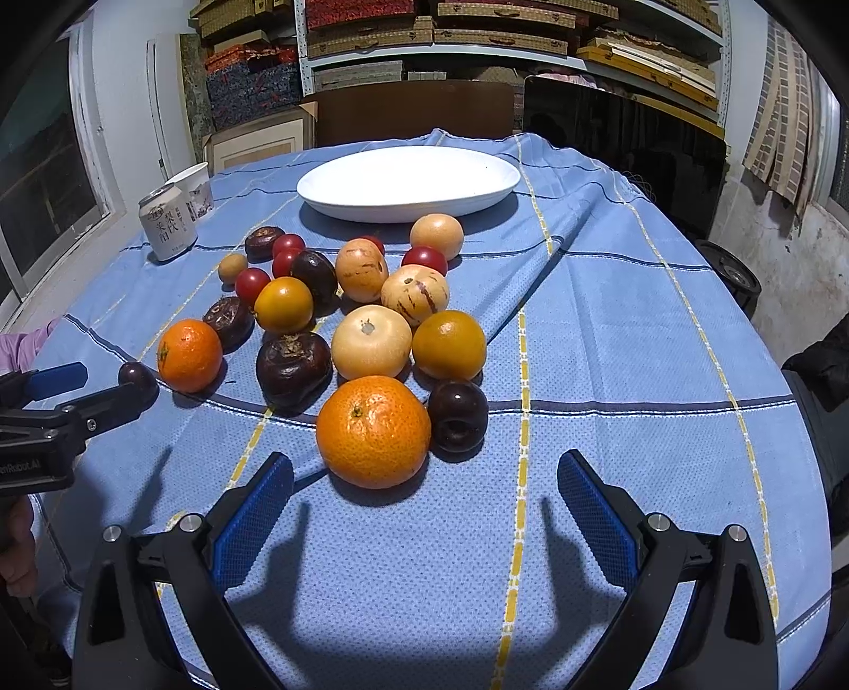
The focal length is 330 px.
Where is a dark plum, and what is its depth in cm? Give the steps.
Location: (457, 417)
Edge pixels: (457, 381), (457, 453)
Size in the image = 453 − 381 = 72 px
Physical size ≈ 3.2 cm
Distance = focal length × physical size ÷ size in the image = 330 × 3.2 ÷ 72 = 14.7 cm
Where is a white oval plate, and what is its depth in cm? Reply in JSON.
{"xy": [408, 183], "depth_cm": 37.3}
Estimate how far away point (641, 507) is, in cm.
12.2
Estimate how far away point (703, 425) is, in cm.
14.5
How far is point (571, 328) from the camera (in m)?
0.20
